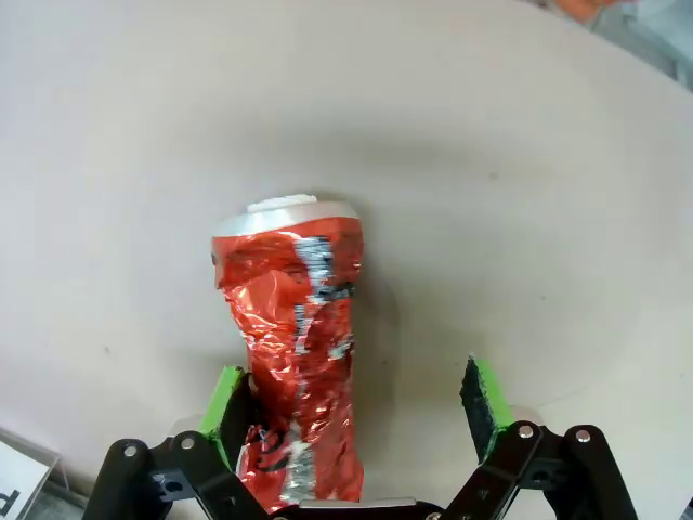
[INFO] the spot at (x=262, y=16)/the red can seen at (x=299, y=324) farther from lens: The spot at (x=262, y=16).
[INFO] camera-to-spot at (x=115, y=439) distance: 171 mm.
[INFO] the spot at (x=377, y=373) z-depth: 171 mm.
[INFO] the spot at (x=367, y=257) range from camera: 164 mm.
[INFO] the spot at (x=191, y=293) depth (from camera): 163 mm.
[INFO] the spot at (x=419, y=28) range from camera: 151 mm.
